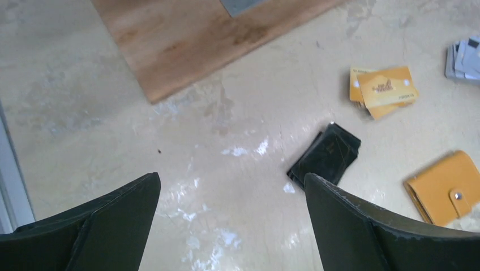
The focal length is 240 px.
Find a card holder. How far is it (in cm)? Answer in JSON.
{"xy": [444, 188], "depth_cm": 35.3}
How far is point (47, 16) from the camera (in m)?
0.369
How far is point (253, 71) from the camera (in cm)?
37.8
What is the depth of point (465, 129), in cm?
38.8
